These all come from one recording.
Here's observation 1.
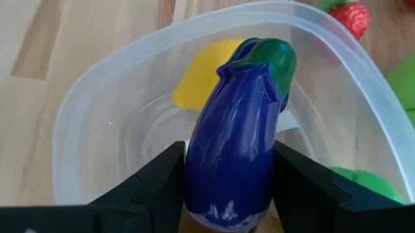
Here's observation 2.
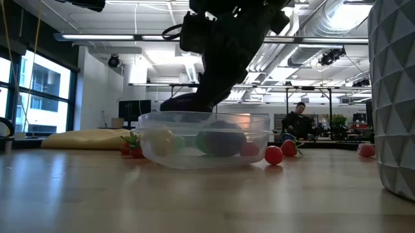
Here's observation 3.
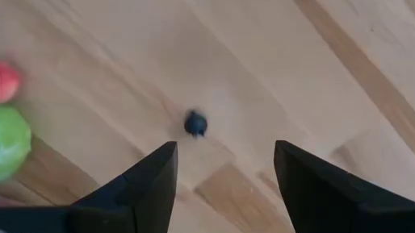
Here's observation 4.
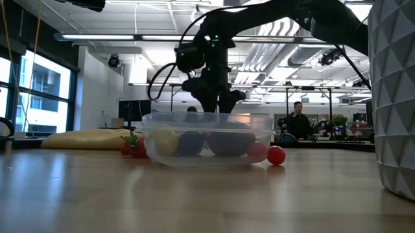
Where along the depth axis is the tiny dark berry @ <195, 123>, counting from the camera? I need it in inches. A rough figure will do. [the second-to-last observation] 7
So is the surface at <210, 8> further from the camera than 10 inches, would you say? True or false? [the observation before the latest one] False
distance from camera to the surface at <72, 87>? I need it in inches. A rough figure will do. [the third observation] 6
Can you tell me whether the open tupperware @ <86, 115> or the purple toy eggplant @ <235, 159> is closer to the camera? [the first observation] purple toy eggplant
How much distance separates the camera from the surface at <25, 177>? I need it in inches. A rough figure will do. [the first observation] 7
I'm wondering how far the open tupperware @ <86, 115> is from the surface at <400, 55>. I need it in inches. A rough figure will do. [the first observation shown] 8
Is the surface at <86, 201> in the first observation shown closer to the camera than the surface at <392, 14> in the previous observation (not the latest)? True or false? False
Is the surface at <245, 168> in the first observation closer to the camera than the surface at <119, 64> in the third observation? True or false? True
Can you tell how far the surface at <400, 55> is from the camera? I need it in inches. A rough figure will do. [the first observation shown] 7
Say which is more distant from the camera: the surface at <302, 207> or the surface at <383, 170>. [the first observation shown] surface at <383, 170>
